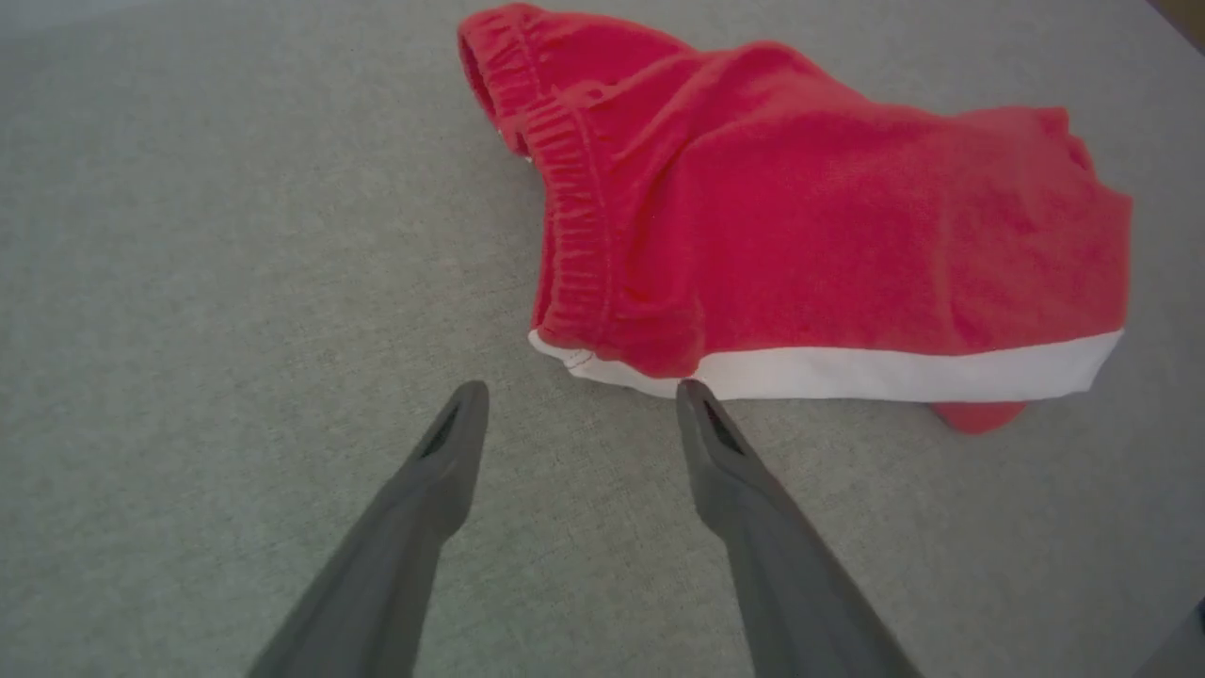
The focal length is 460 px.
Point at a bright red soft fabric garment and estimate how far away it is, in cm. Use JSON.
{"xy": [817, 243], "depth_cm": 14.8}
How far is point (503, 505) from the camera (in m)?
0.146
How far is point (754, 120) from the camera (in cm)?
13.8
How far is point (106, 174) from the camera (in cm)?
17.5
